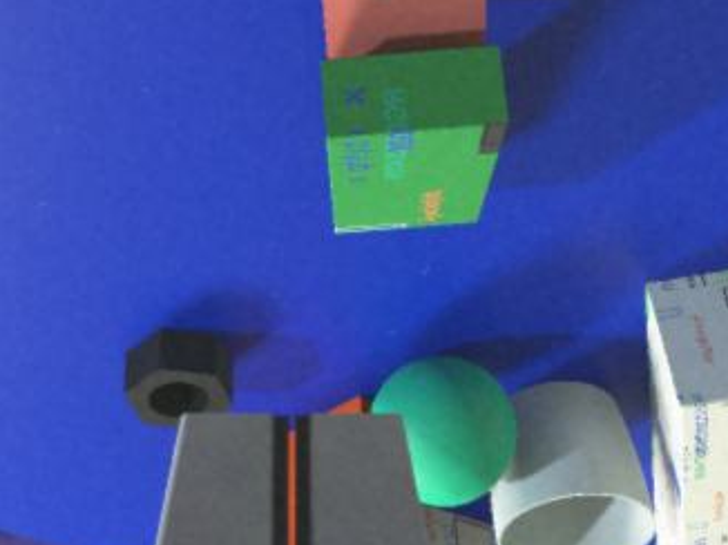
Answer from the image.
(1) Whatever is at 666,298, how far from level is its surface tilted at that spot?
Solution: around 90°
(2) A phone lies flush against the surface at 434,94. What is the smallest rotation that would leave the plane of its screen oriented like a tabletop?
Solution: around 62°
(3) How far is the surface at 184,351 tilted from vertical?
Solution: around 0°
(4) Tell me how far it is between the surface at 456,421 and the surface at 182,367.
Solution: around 10.8cm
